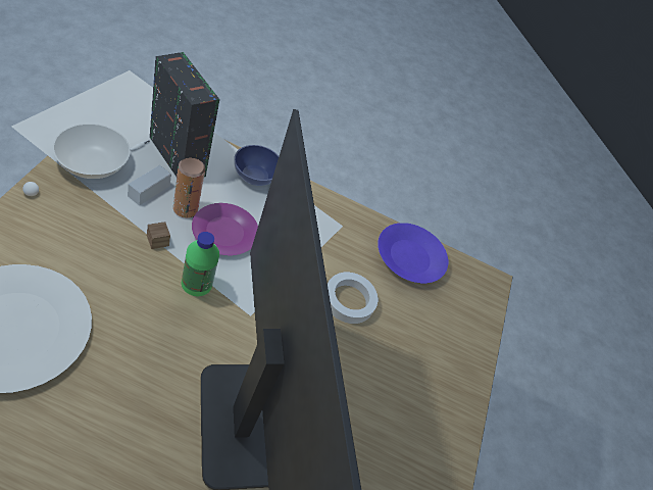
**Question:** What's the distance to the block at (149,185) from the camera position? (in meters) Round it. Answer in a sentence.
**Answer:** The z-distance from the camera to the block at (149,185) is 1.3 meters.

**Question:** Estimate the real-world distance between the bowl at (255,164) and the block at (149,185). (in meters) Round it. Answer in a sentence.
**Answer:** A string stretched from the bowl at (255,164) to the block at (149,185) would measure 0.3 meters.

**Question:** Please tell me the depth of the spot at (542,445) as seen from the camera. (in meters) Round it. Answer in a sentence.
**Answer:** From where the picture was taken, the spot at (542,445) is about 2.1 meters away.

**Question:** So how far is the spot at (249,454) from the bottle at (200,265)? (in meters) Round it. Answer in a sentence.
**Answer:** The spot at (249,454) and the bottle at (200,265) sit about 0.3 meters from each other.

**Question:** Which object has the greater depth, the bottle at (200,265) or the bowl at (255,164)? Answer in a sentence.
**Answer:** Depth comparison of the bottle at (200,265) and the bowl at (255,164): the farther is the bowl.

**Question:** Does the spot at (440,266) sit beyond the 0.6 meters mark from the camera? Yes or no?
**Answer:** yes

